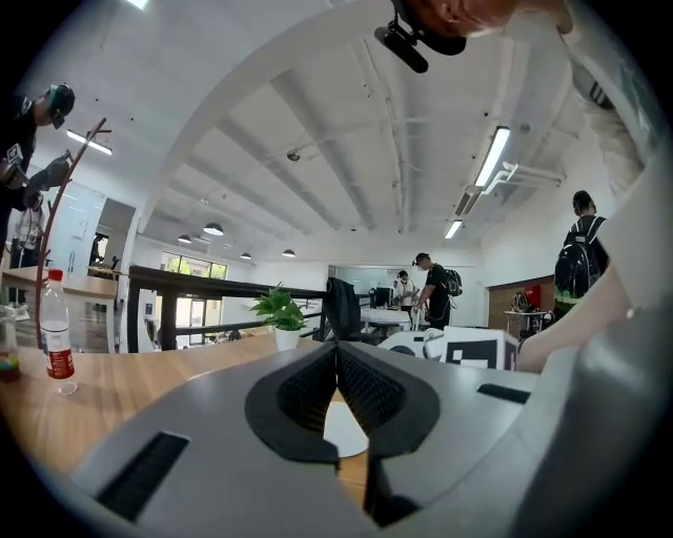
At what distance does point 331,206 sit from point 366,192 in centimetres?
134.3

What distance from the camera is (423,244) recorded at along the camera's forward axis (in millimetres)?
5059

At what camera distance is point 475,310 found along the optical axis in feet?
13.430

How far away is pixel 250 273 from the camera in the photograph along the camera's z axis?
22.593 feet

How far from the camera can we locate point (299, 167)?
3204 millimetres

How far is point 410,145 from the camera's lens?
2106mm

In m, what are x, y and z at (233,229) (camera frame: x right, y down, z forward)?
(-4.218, -1.576, 5.857)

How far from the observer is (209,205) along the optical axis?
4.083m

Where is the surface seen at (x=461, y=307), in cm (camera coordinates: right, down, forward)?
(406.3, 129.8, 429.8)

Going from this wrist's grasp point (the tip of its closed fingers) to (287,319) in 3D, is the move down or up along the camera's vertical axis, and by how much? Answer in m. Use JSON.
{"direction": "down", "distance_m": 0.153}

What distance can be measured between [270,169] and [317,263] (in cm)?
376.1

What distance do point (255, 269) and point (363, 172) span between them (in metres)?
6.033

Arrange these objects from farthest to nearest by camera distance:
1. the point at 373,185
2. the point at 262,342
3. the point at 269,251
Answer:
the point at 269,251
the point at 373,185
the point at 262,342

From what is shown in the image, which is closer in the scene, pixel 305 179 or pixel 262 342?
pixel 262 342

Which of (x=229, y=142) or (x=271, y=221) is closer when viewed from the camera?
(x=229, y=142)

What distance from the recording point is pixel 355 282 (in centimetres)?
582.7

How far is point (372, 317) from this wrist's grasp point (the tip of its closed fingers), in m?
1.927

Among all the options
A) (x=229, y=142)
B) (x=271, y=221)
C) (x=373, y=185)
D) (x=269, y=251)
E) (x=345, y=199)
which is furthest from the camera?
(x=269, y=251)

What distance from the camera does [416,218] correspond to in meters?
4.399

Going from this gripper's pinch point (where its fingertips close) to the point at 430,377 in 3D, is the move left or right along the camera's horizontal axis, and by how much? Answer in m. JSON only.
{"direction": "right", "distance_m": 0.029}

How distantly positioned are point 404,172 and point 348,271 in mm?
3940

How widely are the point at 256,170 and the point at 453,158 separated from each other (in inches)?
163.06

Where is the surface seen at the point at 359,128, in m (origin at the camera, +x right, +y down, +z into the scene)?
(0.381, -2.270, 2.093)

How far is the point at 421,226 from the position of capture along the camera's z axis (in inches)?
191.33

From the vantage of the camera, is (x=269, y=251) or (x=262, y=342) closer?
(x=262, y=342)

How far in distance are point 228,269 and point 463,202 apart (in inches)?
327.98

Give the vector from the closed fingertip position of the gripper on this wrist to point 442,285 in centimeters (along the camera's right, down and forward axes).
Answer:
(141.1, 18.5, 177.5)
